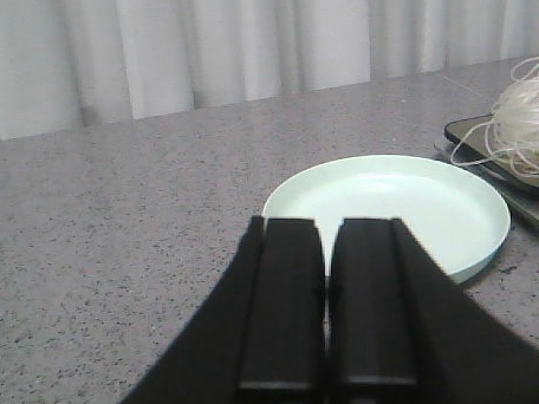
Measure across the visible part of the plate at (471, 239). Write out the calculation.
Real span ~ 18.3 cm
Edge pixels: (261, 212), (511, 222)
Span in the image = sqrt((511 - 261)**2 + (222 - 212)**2) = 250 px
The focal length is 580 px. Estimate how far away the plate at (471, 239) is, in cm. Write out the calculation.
Distance = focal length * real span / span in the image = 580 * 18.3 / 250 = 42.5 cm
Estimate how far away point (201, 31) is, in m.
0.742
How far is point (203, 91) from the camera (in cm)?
76.7
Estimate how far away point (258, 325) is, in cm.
8.1
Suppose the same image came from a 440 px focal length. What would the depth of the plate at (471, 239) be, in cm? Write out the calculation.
Distance = focal length * real span / span in the image = 440 * 18.3 / 250 = 32.2 cm
